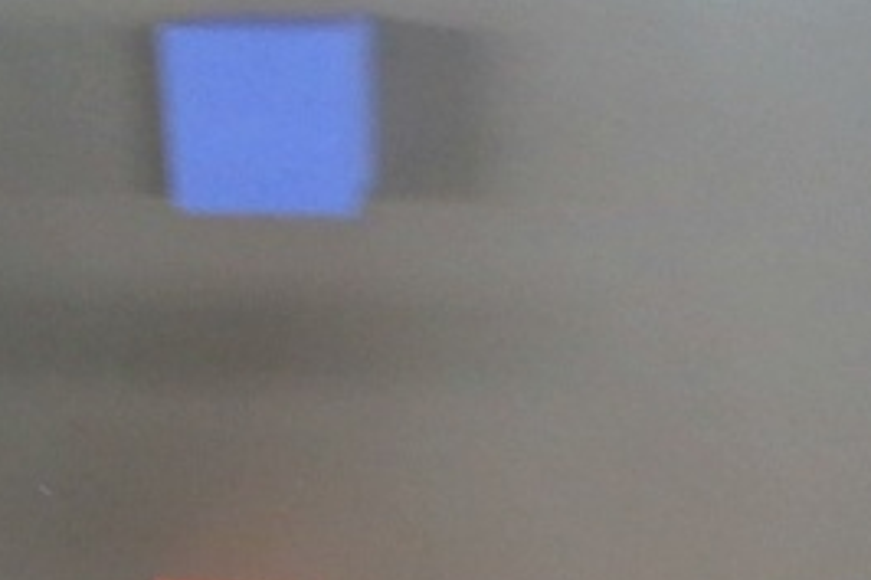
Prompt: How wide is the blue block seen at [270, 96], for grasping purposes?
Response: About 6.9 centimeters.

Prompt: Depth estimate for the blue block seen at [270, 96], please.
Response: About 41.1 centimeters.

